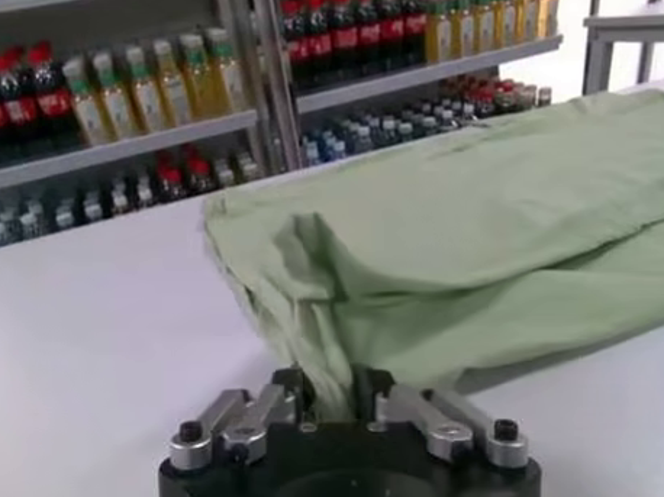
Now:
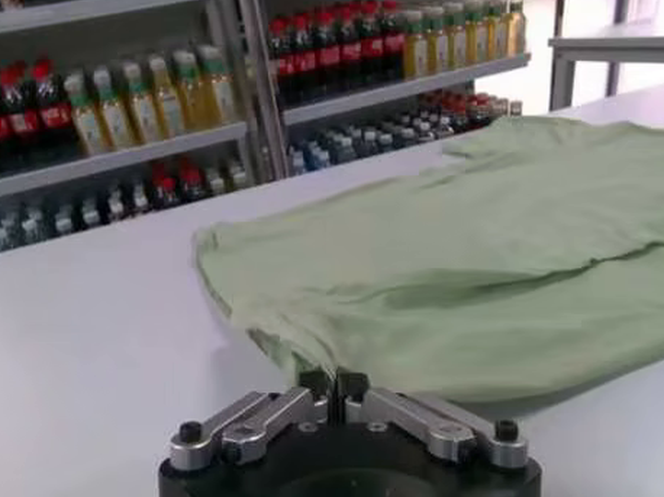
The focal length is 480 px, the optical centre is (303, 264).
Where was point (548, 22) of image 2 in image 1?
[583, 1]
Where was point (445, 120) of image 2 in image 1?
[469, 109]
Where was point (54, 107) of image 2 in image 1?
[52, 94]
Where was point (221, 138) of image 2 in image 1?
[229, 127]
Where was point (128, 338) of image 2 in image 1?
[96, 373]
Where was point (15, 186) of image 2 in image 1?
[12, 178]
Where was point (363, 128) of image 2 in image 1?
[381, 117]
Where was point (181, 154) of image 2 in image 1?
[188, 144]
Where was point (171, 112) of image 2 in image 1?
[177, 99]
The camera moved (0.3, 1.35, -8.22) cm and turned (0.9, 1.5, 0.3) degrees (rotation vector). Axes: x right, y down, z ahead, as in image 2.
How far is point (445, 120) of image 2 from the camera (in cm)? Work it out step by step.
Same point in image 1: (469, 109)
Lens distortion: small
Without the rotation = (469, 109) rotated by (-0.9, -1.5, -0.3) degrees = (453, 118)
Shift in x = 453 - 445 = 8 px, too small to triangulate
Depth by eye: about 156.5 cm
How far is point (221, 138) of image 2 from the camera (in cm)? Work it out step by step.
Same point in image 1: (229, 127)
Lens distortion: small
Without the rotation = (229, 127) rotated by (-0.9, -1.5, -0.3) degrees = (216, 135)
Shift in x = 216 - 221 = -5 px, too small to triangulate
Depth by eye: about 131.9 cm
